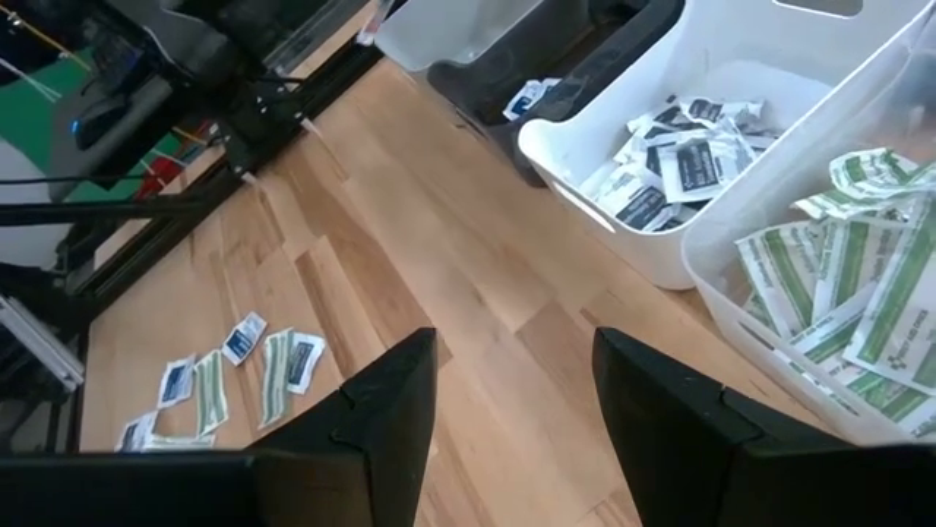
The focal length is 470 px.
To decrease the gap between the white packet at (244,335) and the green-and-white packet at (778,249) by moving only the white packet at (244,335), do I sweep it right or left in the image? right
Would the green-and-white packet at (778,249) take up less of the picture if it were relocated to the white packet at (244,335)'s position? yes
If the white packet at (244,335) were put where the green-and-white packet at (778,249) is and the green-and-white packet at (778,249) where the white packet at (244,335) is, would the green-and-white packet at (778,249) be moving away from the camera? yes
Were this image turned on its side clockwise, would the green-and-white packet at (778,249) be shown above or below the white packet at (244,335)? below
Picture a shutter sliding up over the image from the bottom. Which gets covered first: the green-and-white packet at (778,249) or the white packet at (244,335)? the white packet
